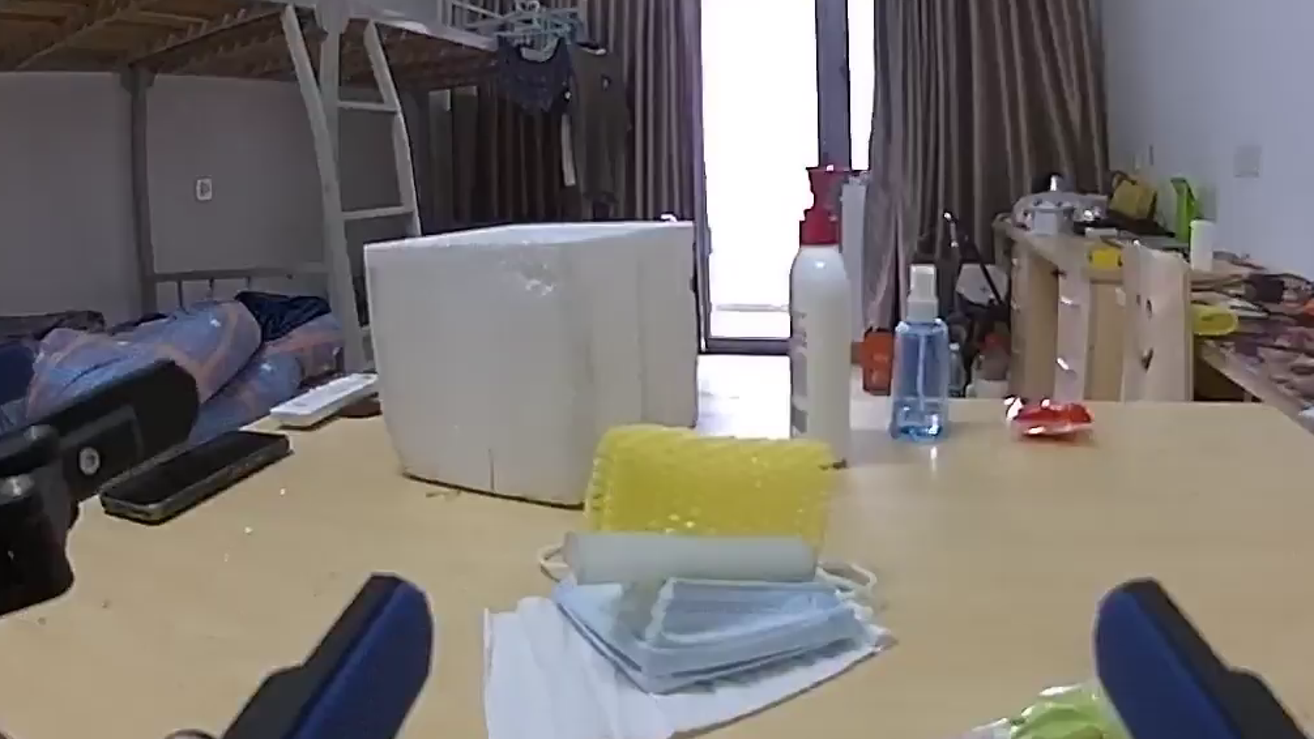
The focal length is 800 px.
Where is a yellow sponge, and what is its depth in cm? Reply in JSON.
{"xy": [716, 485], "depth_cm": 32.6}
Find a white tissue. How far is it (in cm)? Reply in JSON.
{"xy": [566, 707], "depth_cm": 27.7}
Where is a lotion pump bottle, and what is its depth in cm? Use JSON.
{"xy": [820, 334], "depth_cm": 51.7}
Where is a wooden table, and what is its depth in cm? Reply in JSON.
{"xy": [1258, 615], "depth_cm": 31.2}
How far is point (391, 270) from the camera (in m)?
0.474
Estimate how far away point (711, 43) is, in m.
3.874
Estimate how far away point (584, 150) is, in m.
3.555
